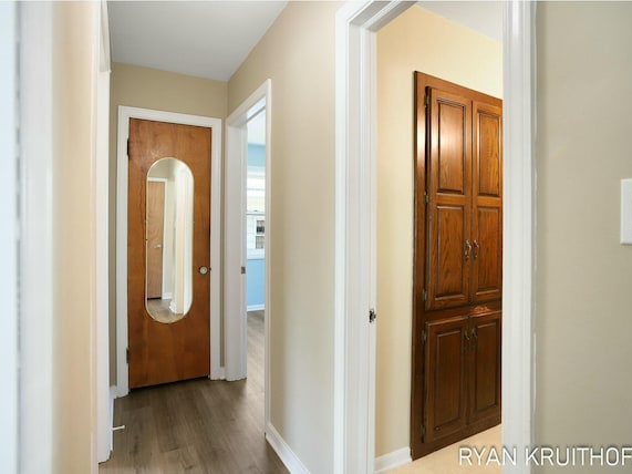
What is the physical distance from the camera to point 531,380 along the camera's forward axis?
2.65ft

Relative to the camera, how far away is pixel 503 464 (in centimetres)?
86

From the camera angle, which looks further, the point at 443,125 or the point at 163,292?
the point at 163,292

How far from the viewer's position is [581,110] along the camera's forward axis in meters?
0.75

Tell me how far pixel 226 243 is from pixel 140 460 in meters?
1.68

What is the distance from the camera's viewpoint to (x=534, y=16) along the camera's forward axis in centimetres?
80

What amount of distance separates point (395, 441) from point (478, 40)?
259 centimetres

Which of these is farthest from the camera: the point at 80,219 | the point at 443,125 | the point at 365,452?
the point at 443,125

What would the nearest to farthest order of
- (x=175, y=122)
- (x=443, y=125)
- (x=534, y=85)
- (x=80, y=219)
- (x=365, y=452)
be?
(x=80, y=219), (x=534, y=85), (x=365, y=452), (x=443, y=125), (x=175, y=122)

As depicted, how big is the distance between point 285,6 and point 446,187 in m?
1.45

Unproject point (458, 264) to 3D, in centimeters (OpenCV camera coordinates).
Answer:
(89, 17, 216)

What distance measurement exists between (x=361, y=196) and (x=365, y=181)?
0.24ft

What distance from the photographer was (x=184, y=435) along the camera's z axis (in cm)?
216

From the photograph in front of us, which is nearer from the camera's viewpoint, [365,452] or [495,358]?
[365,452]

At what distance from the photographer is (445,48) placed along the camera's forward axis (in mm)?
2154

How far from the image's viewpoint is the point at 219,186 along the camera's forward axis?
305 cm

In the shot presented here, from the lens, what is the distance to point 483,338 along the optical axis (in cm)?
230

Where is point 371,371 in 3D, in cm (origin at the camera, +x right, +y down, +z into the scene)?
(25, 61, 153)

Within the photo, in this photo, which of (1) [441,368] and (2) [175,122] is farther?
(2) [175,122]

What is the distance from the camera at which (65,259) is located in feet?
1.56

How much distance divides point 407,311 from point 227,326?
1732 millimetres

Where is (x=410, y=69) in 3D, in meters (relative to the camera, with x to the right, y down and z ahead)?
(0.55, -0.98, 2.00)

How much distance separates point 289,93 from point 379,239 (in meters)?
1.00
